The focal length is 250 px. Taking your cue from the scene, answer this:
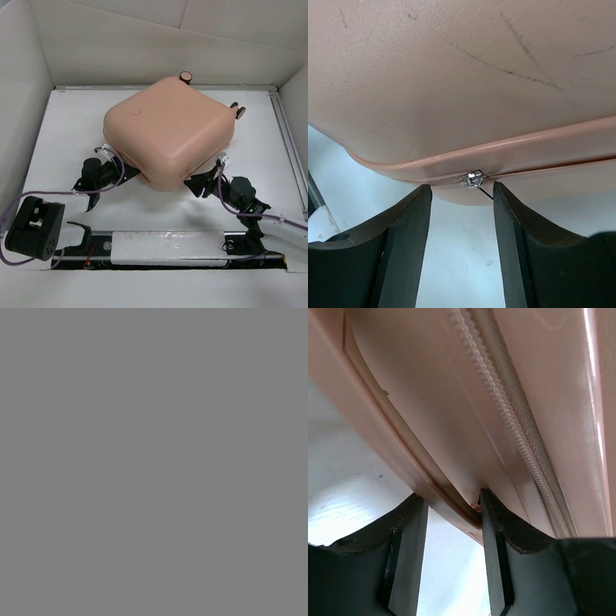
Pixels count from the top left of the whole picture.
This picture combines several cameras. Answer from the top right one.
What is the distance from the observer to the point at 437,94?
0.365ft

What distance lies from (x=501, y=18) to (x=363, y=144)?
0.10 metres

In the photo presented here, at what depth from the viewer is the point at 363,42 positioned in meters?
0.10

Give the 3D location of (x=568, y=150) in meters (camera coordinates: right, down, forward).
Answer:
(0.053, -0.002, 0.125)

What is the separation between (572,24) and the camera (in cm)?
8.4

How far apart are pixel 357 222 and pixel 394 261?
0.30 meters

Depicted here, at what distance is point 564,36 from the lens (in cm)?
8.7

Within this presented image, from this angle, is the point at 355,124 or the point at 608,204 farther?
the point at 608,204

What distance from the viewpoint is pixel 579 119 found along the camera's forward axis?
11.0cm

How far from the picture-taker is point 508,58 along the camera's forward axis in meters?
0.10

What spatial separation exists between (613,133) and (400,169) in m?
0.11

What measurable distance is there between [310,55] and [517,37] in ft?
0.28

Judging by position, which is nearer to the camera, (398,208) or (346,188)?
(398,208)

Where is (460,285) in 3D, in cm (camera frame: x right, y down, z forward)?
(-0.1, 12.4, 23.8)

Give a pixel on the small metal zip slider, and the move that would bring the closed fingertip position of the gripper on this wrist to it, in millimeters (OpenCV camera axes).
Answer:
(473, 179), offset (7, -5, 3)

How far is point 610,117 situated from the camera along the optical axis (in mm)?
107

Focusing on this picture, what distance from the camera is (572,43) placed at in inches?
3.47

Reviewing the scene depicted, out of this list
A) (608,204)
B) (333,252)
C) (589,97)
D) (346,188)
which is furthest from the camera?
(346,188)
